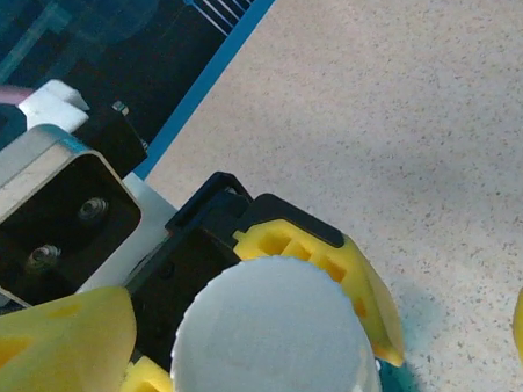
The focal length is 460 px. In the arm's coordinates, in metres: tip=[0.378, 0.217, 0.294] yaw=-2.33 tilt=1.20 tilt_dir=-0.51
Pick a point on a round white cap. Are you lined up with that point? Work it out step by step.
Round white cap: at (271, 341)
Where the gripper would land, going straight down: (331, 313)
Error right in the picture: about -0.011 m
Error up in the picture: about -0.005 m
Picture right, in the arm's axes = (cos(yaw), sin(yaw)) = (cos(-2.33), sin(-2.33)) = (-0.688, -0.725)
Picture up, in the arm's axes = (-sin(yaw), cos(yaw)) = (0.725, -0.688)
Move = error right * picture right + error up * picture up = -0.011 * (-0.688, -0.725) + (-0.005) * (0.725, -0.688) = (0.004, 0.011) m
New position = tip + move = (0.378, 0.217) + (0.004, 0.011) = (0.382, 0.228) m
Length of the move = sqrt(0.004^2 + 0.011^2) = 0.012 m
Lined up (within 0.02 m)? 0.012 < 0.02, so yes
